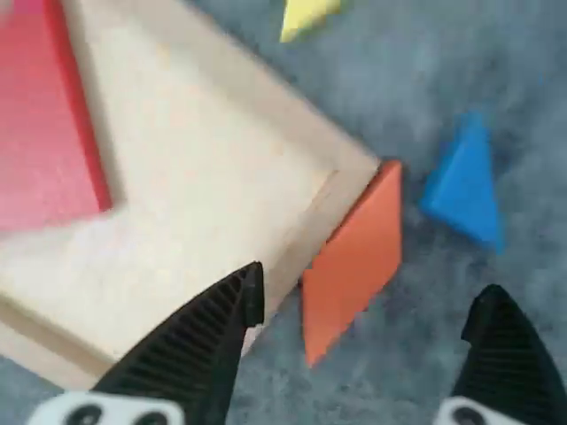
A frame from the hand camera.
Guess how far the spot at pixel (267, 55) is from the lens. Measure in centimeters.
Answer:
In this image, the depth of the spot at pixel (267, 55) is roughly 12.7 centimeters.
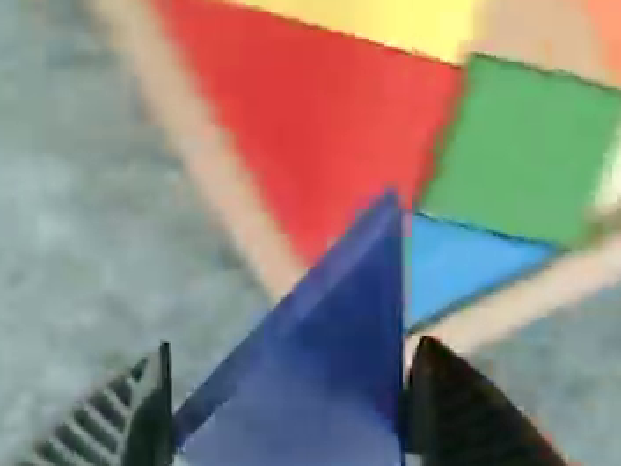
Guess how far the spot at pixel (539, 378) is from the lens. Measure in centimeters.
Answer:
In this image, the depth of the spot at pixel (539, 378) is roughly 19.8 centimeters.
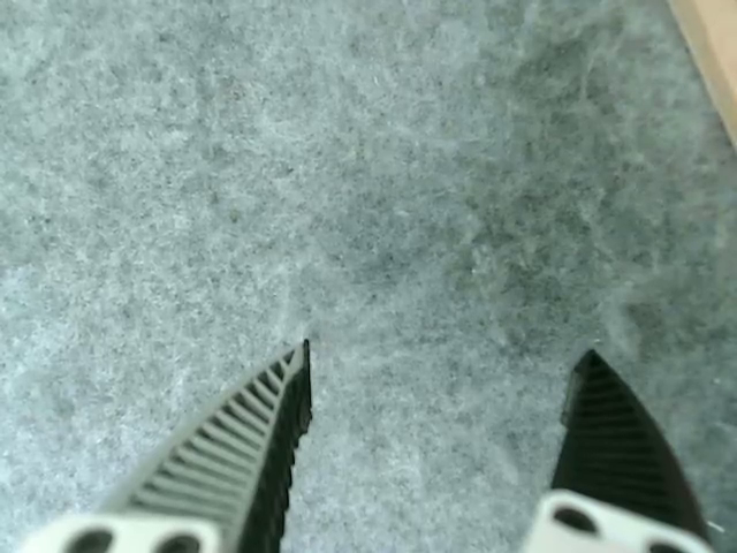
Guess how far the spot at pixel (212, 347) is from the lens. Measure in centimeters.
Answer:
In this image, the depth of the spot at pixel (212, 347) is roughly 16.3 centimeters.
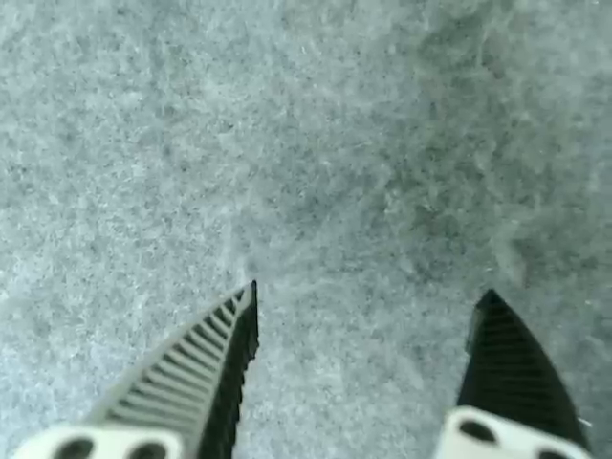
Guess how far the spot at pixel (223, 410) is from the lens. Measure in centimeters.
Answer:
In this image, the depth of the spot at pixel (223, 410) is roughly 8.7 centimeters.
